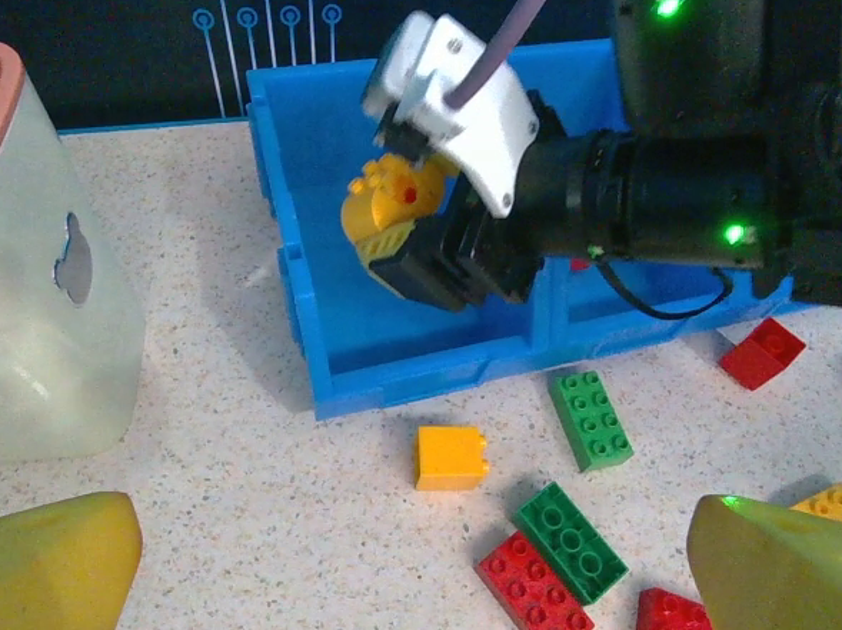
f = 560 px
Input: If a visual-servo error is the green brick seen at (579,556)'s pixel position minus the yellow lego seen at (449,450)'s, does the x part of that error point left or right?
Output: right
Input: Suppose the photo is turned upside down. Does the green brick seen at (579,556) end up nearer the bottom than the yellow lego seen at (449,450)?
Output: no
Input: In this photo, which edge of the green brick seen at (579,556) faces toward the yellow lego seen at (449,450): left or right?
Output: left
